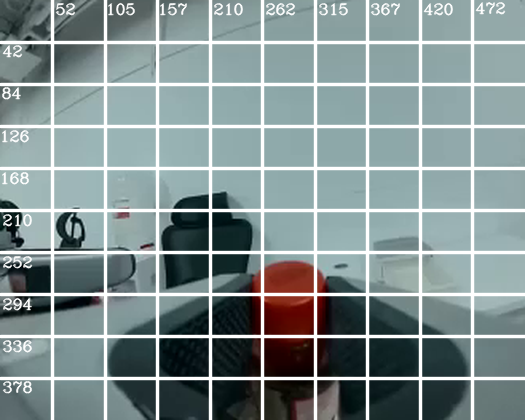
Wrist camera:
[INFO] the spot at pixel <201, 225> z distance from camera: 4 ft
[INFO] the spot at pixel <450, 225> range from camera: 3 ft
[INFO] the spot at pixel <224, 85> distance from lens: 4 ft
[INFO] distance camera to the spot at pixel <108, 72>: 5 ft
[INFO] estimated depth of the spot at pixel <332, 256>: 4 ft
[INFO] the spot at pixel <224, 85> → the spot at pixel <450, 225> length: 5 ft
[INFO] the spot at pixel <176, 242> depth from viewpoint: 4 ft
